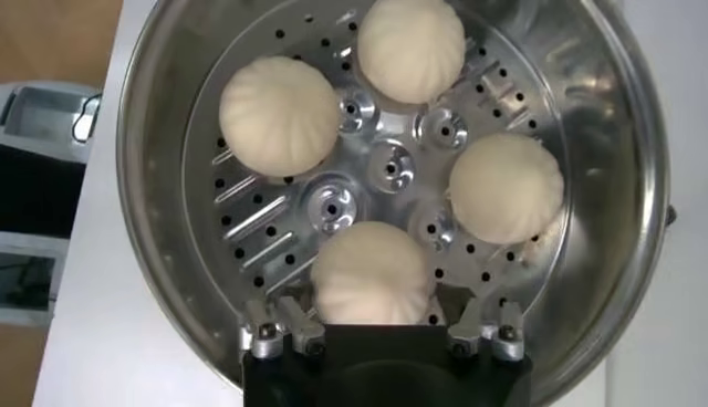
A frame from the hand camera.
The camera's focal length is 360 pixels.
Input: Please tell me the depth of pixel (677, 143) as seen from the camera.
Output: ~37.4 cm
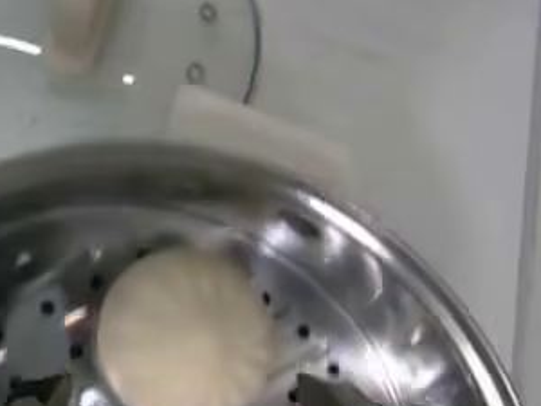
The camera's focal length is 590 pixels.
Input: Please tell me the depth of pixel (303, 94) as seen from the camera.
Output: ~49.8 cm
